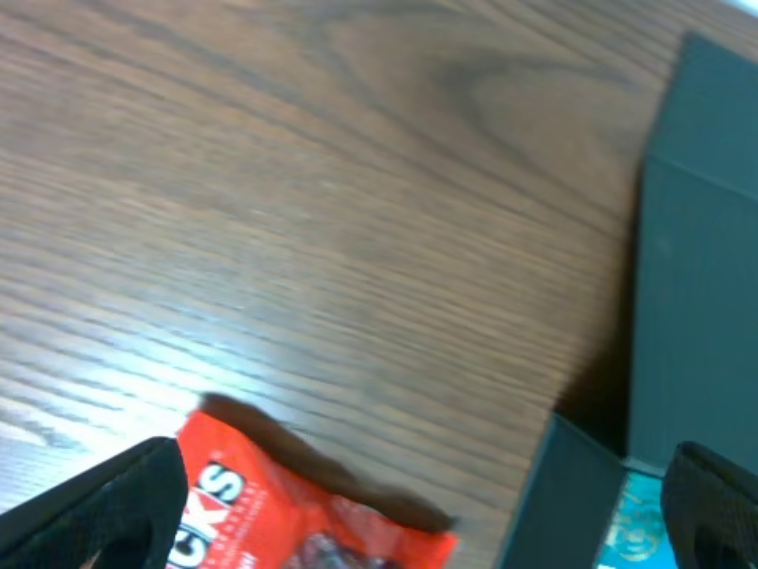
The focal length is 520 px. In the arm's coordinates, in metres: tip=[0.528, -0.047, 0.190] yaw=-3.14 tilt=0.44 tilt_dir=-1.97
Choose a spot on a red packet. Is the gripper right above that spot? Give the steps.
Red packet: at (264, 522)
Going straight down, the gripper lands at: (355, 326)
Gap right in the image ~ -0.046 m
Gap up in the image ~ -0.094 m
Image right, in the arm's axes = (cos(yaw), sin(yaw)) = (cos(-3.14), sin(-3.14)) = (-1.000, -0.002)
Image up, in the arm's axes = (-sin(yaw), cos(yaw)) = (0.002, -1.000)
Move = gap right * image right + gap up * image up = -0.046 * (-1.000, -0.002) + (-0.094) * (0.002, -1.000) = (0.046, 0.094) m
New position = tip + move = (0.528, -0.047) + (0.046, 0.094) = (0.574, 0.047) m
Length of the move = sqrt(0.046**2 + 0.094**2) = 0.105 m
Lined up (within 0.02 m)? 0.105 >= 0.02, so no
